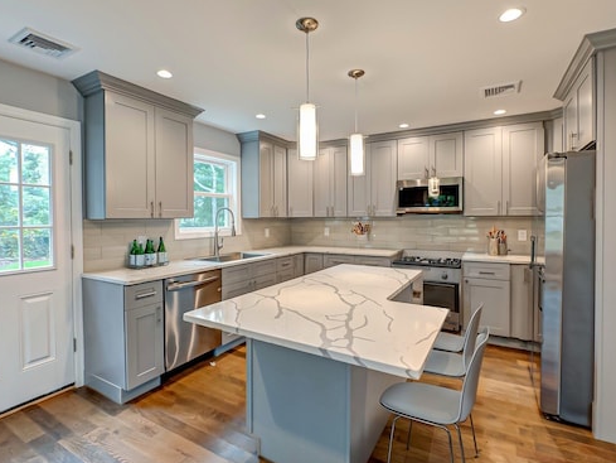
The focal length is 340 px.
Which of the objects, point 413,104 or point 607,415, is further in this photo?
point 413,104

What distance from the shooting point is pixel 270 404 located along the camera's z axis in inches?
71.8

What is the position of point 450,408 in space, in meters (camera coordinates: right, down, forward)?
(0.65, 0.80, 1.58)

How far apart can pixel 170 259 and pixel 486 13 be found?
3.26 metres

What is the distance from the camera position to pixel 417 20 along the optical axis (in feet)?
6.10

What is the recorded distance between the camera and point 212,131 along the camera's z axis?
4.05 m

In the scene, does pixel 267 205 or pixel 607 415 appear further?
pixel 267 205

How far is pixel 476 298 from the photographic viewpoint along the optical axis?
366cm

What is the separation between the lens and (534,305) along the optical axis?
329 cm

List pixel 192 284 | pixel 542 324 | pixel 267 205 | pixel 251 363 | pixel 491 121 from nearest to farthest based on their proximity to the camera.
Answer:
pixel 251 363 < pixel 542 324 < pixel 192 284 < pixel 491 121 < pixel 267 205

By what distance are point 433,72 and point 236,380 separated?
2.89m

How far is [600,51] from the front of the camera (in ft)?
6.71

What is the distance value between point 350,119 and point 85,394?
11.4ft

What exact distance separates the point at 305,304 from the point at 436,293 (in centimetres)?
243

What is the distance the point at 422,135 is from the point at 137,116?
3.11 meters

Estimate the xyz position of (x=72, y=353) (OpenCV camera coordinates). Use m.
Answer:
(-1.86, 0.97, 2.71)

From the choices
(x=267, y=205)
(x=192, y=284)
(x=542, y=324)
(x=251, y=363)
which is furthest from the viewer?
(x=267, y=205)

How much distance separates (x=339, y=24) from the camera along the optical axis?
1879 millimetres

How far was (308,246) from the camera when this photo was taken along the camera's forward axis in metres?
5.28

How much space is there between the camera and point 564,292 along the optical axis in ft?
7.32

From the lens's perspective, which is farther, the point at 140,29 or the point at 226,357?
the point at 226,357

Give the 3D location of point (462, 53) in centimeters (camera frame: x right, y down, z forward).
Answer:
(101, -116, 223)

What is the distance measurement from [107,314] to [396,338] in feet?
7.27
